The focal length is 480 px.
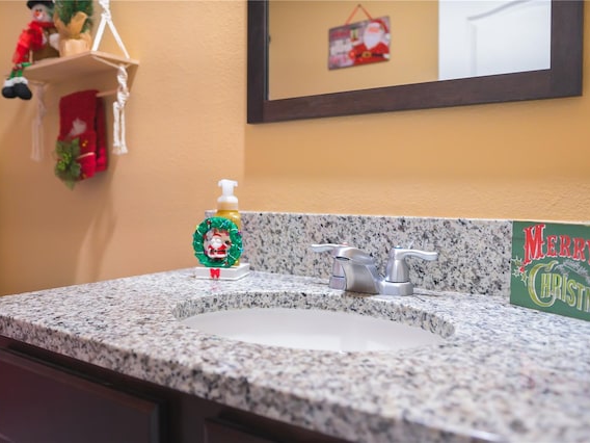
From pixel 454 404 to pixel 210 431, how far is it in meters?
0.23

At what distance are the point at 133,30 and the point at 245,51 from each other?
41 cm

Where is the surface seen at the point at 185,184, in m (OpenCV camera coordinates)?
(-0.27, -0.09, 1.18)

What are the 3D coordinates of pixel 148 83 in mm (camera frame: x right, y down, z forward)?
(-387, -362, 1247)

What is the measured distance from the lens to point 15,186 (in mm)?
1688

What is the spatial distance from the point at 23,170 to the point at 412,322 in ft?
4.95

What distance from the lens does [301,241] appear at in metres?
0.94

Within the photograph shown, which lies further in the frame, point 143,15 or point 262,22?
point 143,15

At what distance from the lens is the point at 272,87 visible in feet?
3.38

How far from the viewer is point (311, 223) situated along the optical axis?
0.93 metres

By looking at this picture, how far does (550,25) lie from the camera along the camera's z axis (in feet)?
2.44

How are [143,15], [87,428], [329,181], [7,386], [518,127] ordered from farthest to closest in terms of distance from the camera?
1. [143,15]
2. [329,181]
3. [518,127]
4. [7,386]
5. [87,428]

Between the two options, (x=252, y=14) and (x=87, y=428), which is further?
(x=252, y=14)

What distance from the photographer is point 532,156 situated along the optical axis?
768 mm

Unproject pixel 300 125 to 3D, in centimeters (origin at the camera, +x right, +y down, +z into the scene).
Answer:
(1, -20, 100)

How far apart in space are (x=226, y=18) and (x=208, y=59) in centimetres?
10

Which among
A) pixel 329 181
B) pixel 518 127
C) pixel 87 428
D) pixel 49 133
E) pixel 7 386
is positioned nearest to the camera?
pixel 87 428

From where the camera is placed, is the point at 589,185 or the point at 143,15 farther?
the point at 143,15

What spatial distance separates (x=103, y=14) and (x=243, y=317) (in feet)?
3.09

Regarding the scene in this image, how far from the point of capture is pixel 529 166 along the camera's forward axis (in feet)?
2.53

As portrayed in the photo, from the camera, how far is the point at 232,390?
41cm

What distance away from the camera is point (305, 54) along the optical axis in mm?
1004

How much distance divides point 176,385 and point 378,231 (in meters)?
0.50
